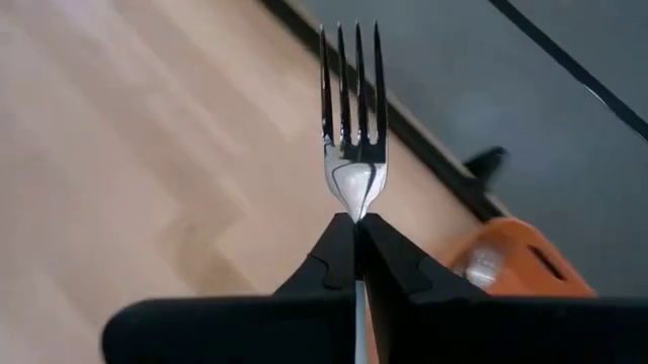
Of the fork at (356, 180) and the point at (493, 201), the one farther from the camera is the point at (493, 201).
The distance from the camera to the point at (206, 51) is 15.8 in.
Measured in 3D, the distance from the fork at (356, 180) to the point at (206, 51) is 14.5 in.
